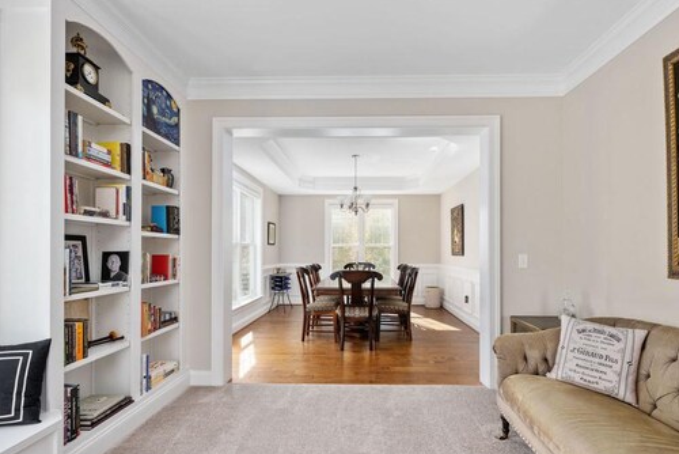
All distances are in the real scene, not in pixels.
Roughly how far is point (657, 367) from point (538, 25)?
2.08 meters

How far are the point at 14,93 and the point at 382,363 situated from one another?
3531 millimetres

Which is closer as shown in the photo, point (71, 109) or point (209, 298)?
point (71, 109)

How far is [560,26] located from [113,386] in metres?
3.71

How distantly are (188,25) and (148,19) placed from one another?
0.23 m

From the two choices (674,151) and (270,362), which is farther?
(270,362)

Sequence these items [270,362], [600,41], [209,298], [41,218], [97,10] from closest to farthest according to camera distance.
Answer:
[41,218], [97,10], [600,41], [209,298], [270,362]

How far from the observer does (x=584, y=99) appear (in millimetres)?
2964

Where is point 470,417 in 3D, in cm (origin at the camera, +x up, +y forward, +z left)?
(-132, 266, -90)

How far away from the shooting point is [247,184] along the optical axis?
6.44 m

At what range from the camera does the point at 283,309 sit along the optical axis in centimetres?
750

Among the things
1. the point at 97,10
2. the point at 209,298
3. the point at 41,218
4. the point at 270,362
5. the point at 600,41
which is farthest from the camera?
the point at 270,362

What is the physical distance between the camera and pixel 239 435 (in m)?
2.40

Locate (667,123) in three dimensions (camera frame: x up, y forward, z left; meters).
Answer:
(0.56, 2.14, -1.77)

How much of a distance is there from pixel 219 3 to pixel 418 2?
1158 millimetres

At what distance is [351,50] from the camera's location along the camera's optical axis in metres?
2.84

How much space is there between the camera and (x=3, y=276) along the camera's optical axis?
6.02 feet

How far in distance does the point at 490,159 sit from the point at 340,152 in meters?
2.85

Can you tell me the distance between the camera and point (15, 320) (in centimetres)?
182

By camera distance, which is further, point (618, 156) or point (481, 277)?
point (481, 277)

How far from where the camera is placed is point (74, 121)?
2.08 metres

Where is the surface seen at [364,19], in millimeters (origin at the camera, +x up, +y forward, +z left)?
(1277, 2454, -155)

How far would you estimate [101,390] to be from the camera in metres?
2.50
